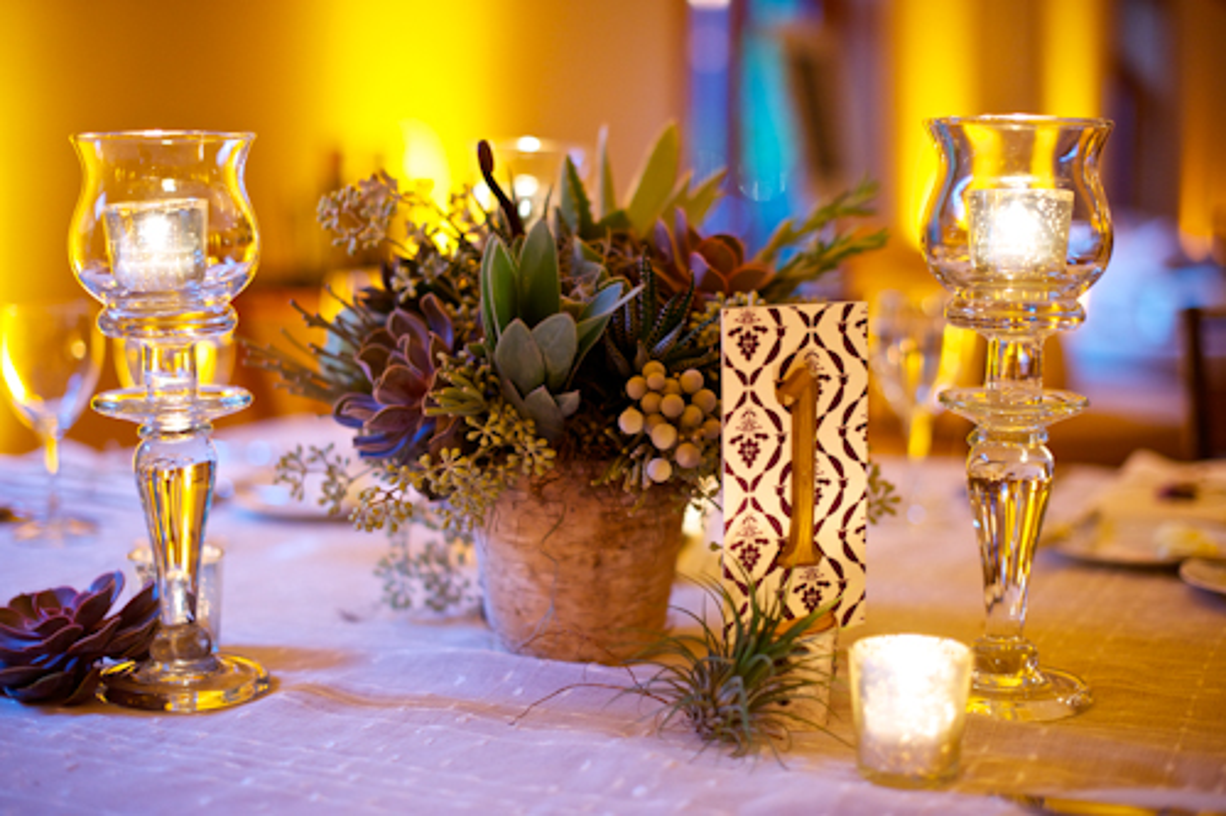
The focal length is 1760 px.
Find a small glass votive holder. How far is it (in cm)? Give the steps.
Pixel: (908, 706)
Endpoints: (908, 785), (910, 635)
Size in the image = sqrt((910 - 908)**2 + (785 - 635)**2) = 150 px
True size ~ 6.5 cm
Depth = focal length * true size / size in the image = 1760 * 6.5 / 150 = 76.3 cm
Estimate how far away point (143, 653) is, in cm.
91.1
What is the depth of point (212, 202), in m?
0.87
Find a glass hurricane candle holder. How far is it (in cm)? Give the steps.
Pixel: (1016, 302)
Endpoints: (1011, 719), (1016, 116)
Size in the image = sqrt((1016 - 1011)**2 + (719 - 116)**2) = 603 px
True size ~ 29.5 cm
Depth = focal length * true size / size in the image = 1760 * 29.5 / 603 = 86.1 cm
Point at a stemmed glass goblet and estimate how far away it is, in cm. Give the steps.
Pixel: (913, 373)
Endpoints: (913, 297), (918, 523)
Size in the image = sqrt((918 - 913)**2 + (523 - 297)**2) = 226 px
True size ~ 18.0 cm
Depth = focal length * true size / size in the image = 1760 * 18.0 / 226 = 140.2 cm
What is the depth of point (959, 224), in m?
0.86
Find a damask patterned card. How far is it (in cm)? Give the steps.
Pixel: (798, 454)
Endpoints: (793, 307), (800, 616)
Size in the image = sqrt((800 - 793)**2 + (616 - 307)**2) = 309 px
True size ~ 15.3 cm
Depth = focal length * true size / size in the image = 1760 * 15.3 / 309 = 87.1 cm
